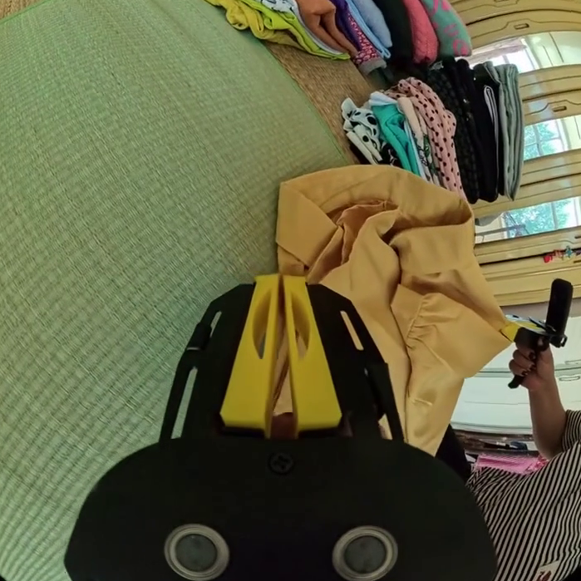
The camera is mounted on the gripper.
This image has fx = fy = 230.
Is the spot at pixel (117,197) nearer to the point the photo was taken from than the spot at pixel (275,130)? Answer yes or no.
Yes
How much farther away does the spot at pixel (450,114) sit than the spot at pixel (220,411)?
About 0.192 m
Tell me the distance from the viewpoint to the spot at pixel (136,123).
About 0.112 m
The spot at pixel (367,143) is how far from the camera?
About 0.287 m
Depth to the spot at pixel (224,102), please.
About 0.163 m
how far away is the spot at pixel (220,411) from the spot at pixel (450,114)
About 0.463 m
